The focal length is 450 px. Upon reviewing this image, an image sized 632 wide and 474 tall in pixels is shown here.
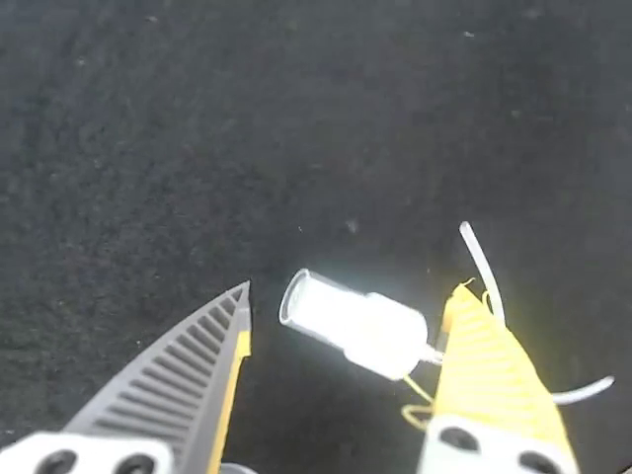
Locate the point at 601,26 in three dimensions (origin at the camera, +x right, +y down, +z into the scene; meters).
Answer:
(0.091, -0.063, 0.137)

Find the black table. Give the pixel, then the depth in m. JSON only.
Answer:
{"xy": [198, 118], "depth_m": 0.129}

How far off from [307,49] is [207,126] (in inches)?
1.41

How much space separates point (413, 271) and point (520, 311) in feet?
0.162

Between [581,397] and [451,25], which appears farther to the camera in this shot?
[581,397]

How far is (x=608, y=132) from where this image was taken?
150 millimetres

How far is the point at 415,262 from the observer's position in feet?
0.507

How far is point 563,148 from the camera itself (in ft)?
0.494

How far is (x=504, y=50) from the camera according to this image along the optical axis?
136 mm

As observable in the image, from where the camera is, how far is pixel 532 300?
0.169m

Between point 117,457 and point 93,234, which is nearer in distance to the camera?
point 117,457

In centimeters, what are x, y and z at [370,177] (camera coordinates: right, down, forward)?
(2.1, -1.7, 14.2)

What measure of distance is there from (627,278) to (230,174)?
154 mm

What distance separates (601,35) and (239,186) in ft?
0.398

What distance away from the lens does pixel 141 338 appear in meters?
0.150

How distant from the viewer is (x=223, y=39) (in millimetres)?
122

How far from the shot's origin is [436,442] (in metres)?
0.075
